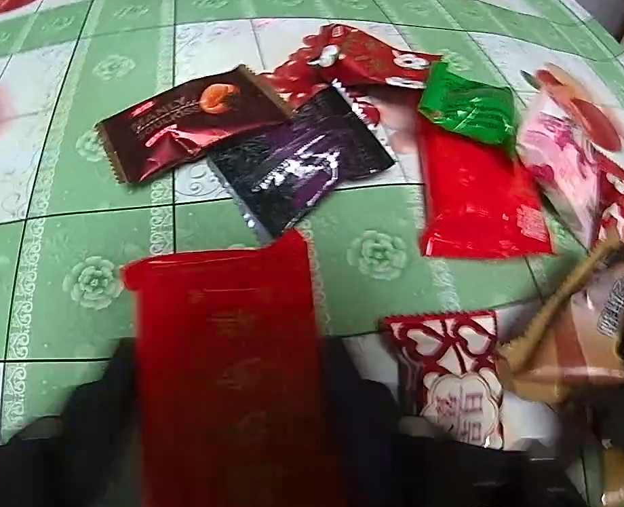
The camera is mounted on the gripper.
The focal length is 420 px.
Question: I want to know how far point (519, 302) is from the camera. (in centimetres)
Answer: That's 15.2 centimetres.

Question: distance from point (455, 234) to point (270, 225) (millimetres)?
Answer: Roughly 70 millimetres.

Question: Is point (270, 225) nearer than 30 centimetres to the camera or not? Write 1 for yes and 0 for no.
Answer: 1

